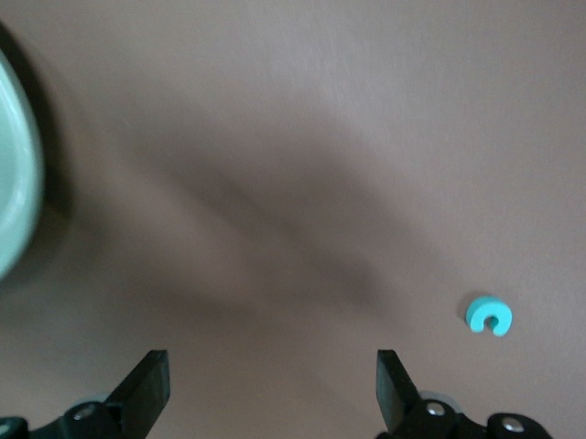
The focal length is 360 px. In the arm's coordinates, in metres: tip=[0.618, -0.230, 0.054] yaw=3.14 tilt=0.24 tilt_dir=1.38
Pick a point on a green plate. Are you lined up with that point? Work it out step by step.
Green plate: at (21, 155)
Where the gripper would land: (283, 292)
Offset right in the picture: about -0.133 m
Offset up in the picture: about 0.089 m
Picture right, in the arm's axes = (cos(yaw), sin(yaw)) = (cos(3.14), sin(3.14)) = (-1.000, 0.002)
Picture up, in the arm's axes = (-sin(yaw), cos(yaw)) = (-0.002, -1.000)
Move = offset right * picture right + offset up * picture up = -0.133 * (-1.000, 0.002) + 0.089 * (-0.002, -1.000) = (0.133, -0.089) m
New position = tip + move = (0.618, -0.230) + (0.133, -0.089) = (0.751, -0.319) m
Distance to move = sqrt(0.133^2 + (-0.089)^2) = 0.160 m
Lined up (within 0.02 m)? 0.160 >= 0.02, so no
